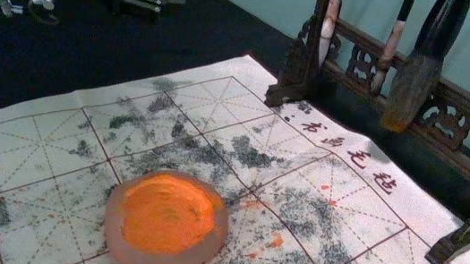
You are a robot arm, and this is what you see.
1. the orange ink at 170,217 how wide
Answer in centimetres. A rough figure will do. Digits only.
8
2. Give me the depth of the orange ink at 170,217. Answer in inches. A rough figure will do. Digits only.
11
